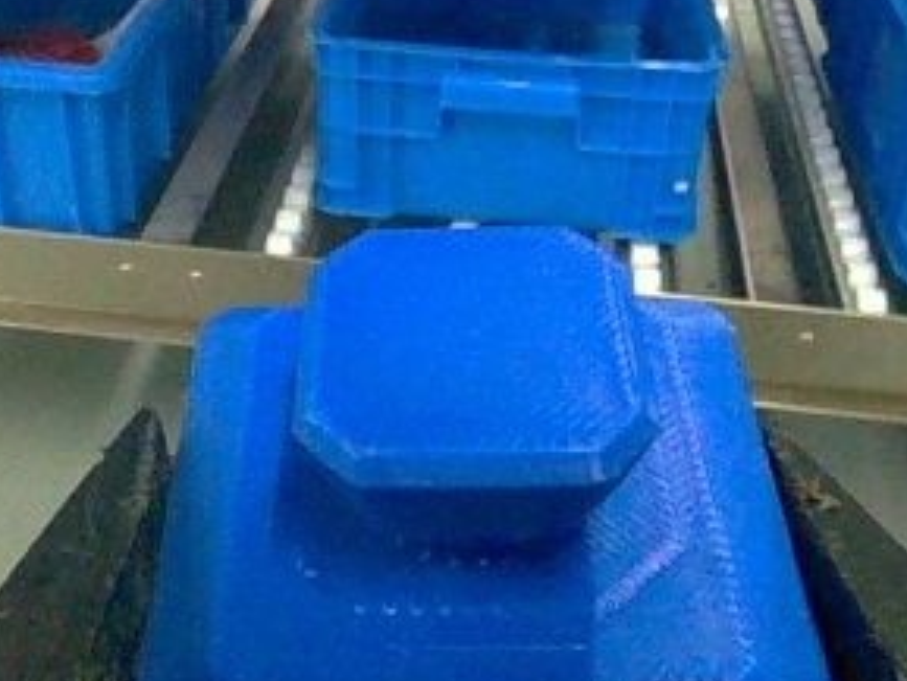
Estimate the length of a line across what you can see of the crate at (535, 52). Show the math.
Actual size ≈ 31.1 cm
Endpoints: (314, 36), (721, 67)
Apparent size = √((721 - 314)² + (67 - 36)²) = 408 px
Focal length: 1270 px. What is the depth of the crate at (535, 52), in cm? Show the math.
Distance = focal length × actual size / apparent size = 1270 × 31.1 / 408 = 96.8 cm
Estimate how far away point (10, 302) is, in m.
1.078
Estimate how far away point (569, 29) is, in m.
1.415
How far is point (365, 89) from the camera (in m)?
1.008
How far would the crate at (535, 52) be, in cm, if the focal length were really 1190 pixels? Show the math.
Distance = focal length × actual size / apparent size = 1190 × 31.1 / 408 = 90.7 cm
